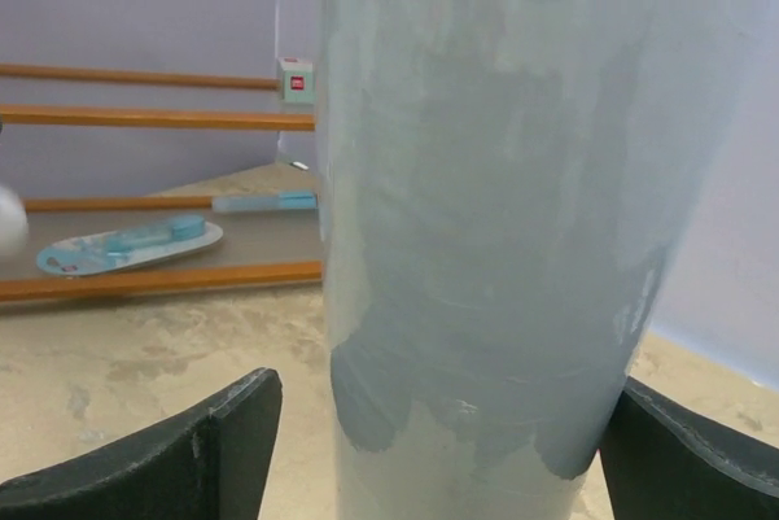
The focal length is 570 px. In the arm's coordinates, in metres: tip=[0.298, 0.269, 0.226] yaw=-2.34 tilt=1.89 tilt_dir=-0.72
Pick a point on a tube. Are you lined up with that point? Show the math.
Tube: pixel (524, 117)
Spot straight below the gripper: below the picture
Offset right in the picture ≈ 0.001 m
Offset up in the picture ≈ -0.042 m (as if seen from straight overhead; perspective puts the point's pixel above the landing spot)
Picture right, in the arm's axes = (cos(yaw), sin(yaw)) = (cos(-2.34), sin(-2.34)) = (-0.696, -0.718)
Picture up, in the arm's axes = (-sin(yaw), cos(yaw)) = (0.718, -0.696)
Move = offset right × picture right + offset up × picture up = 0.001 × (-0.696, -0.718) + (-0.042) × (0.718, -0.696) = (-0.031, 0.029) m
Target = tip + move = (0.298, 0.269) + (-0.031, 0.029) = (0.267, 0.298) m
Length of the move = √((-0.031)² + 0.029²) = 0.042 m
Lined up (within 0.02 m)? 0.042 ≥ 0.02, so no
